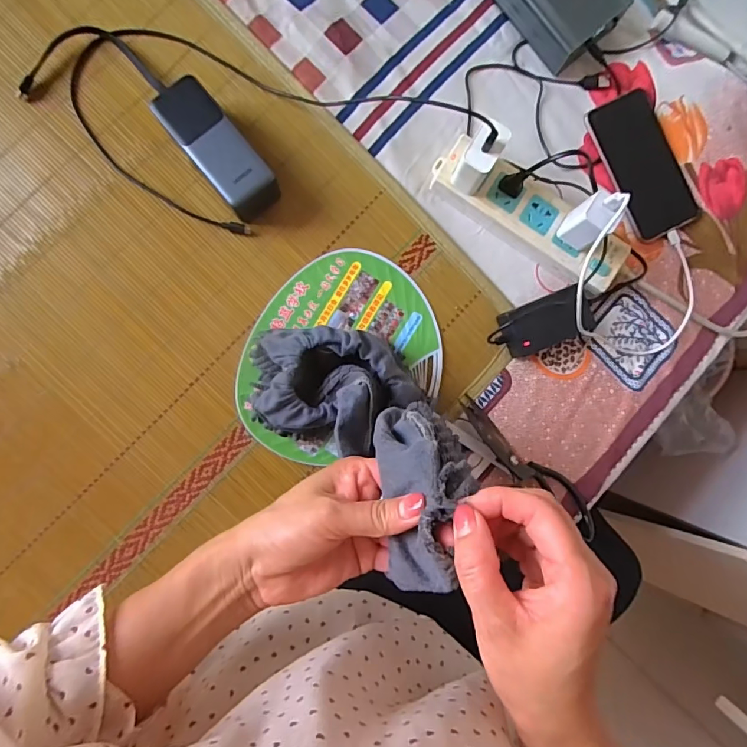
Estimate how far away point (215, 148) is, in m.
0.43
